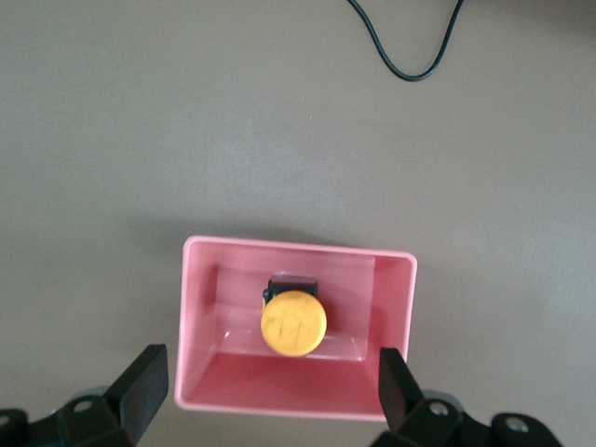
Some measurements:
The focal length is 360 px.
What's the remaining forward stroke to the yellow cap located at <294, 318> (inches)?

About 1.9 inches.

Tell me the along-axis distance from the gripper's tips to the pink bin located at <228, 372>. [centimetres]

About 9.6 centimetres.

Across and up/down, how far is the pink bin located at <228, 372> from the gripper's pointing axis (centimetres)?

Left by 4.1 centimetres / down by 6.1 centimetres.

